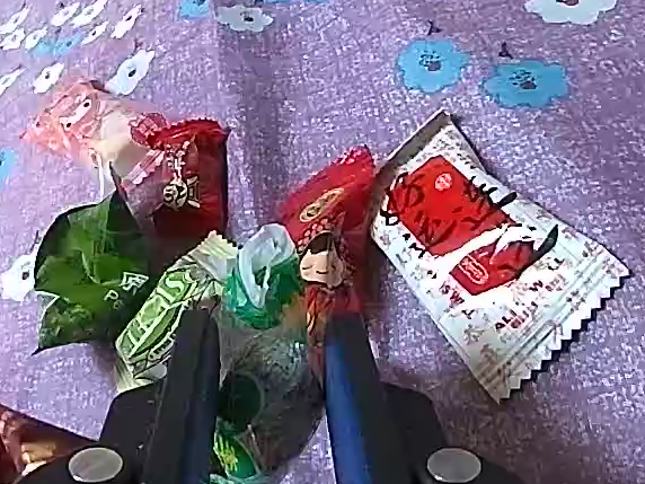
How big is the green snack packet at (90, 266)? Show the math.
Physical size ≈ 4.0 cm
Endpoints: (84, 206), (98, 342)
Size in the image = sqrt((98 - 84)^2 + (342 - 206)^2) = 137 px
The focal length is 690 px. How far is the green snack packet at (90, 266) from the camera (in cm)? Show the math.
Distance from the camera = focal length * physical size / size in the image = 690 * 4.0 / 137 = 20.1 cm
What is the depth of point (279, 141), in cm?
21.8
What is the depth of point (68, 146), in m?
0.27
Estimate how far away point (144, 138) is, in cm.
24.2
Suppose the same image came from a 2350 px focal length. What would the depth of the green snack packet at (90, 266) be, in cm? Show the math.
Distance from the camera = focal length * physical size / size in the image = 2350 * 4.0 / 137 = 68.6 cm
